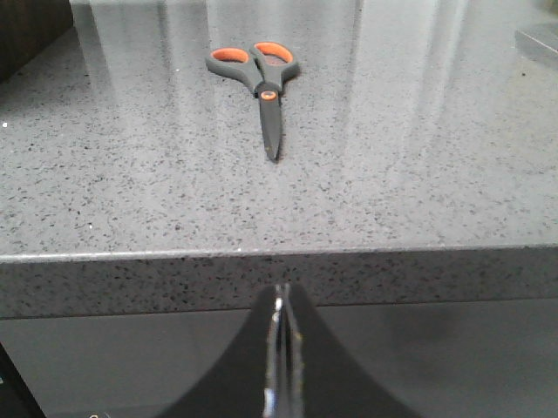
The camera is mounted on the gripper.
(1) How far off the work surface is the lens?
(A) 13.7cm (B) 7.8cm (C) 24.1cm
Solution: (A)
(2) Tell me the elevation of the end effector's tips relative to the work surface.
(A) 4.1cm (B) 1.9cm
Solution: (A)
